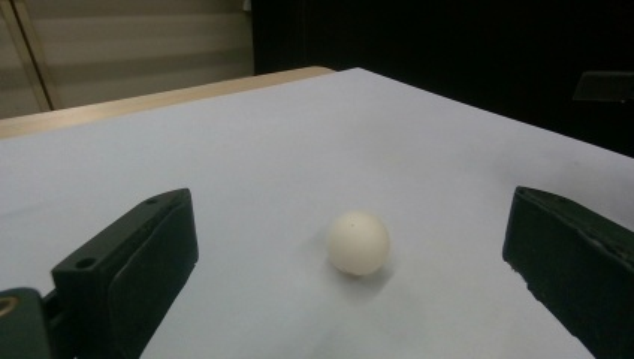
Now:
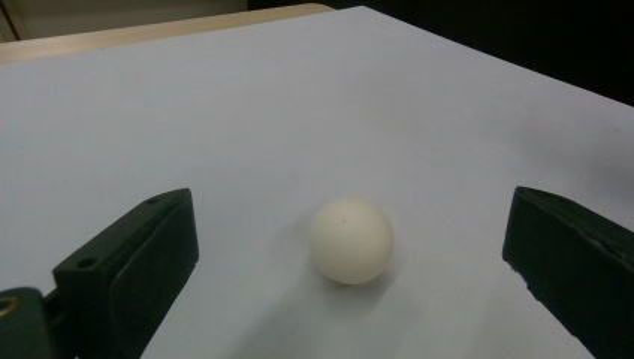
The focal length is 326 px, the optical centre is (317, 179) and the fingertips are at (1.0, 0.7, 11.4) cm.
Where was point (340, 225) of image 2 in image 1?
[349, 228]
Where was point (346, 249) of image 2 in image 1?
[354, 244]
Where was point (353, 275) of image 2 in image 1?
[360, 265]
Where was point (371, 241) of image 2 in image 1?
[373, 241]
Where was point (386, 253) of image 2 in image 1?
[385, 251]
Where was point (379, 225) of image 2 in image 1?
[379, 229]
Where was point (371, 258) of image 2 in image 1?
[374, 253]
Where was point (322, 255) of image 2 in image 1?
[335, 250]
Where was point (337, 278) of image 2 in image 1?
[347, 269]
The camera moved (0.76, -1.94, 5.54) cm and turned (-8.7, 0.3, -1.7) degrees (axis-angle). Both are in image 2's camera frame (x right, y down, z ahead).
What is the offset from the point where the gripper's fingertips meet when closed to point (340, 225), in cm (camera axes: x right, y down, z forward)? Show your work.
Match in image 1: (349, 228)
Lens distortion: small
Corrected for the turn = (349, 228) rotated by (8.7, -0.3, 1.7) degrees = (346, 179)
Parallax in y = 179 - 225 = -46 px
Pixels from centre = 179 - 179 = 0 px
Depth = (focal length * move down - pixels from centre * move ahead) / parallax = (326 * (-1.94) - 0 * 5.54) / (-46) = (-632.44 - 0) / (-46) = -632.44 / (-46) = 13.7 cm
Right of the camera = (x - centre x) * depth / focal length = (340 - 317) * 13.7 / 326 = 1.0 cm
Down from the camera = (y - centre y) * depth / focal length = (225 - 179) * 13.7 / 326 = 1.9 cm
Offset = (right, down, depth) - fingertips = (1.0, 1.9, 13.7) - (1.0, 0.7, 11.4) = (0.0, 1.2, 2.3) cm
Between the fingers? no
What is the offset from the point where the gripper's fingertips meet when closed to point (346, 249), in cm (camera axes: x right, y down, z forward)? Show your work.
Match in image 1: (354, 244)
Lens distortion: small
Corrected for the turn = (354, 244) rotated by (8.7, -0.3, 1.7) degrees = (350, 195)
Parallax in y = 195 - 249 = -54 px
Pixels from centre = 195 - 179 = 16 px
Depth = (focal length * move down - pixels from centre * move ahead) / parallax = (326 * (-1.94) - 16 * 5.54) / (-54) = (-632.44 - 88.64) / (-54) = -721.08 / (-54) = 13.4 cm
Right of the camera = (x - centre x) * depth / focal length = (346 - 317) * 13.4 / 326 = 1.2 cm
Down from the camera = (y - centre y) * depth / focal length = (249 - 179) * 13.4 / 326 = 2.9 cm
Offset = (right, down, depth) - fingertips = (1.2, 2.9, 13.4) - (1.0, 0.7, 11.4) = (0.2, 2.2, 2.0) cm
Between the fingers? no
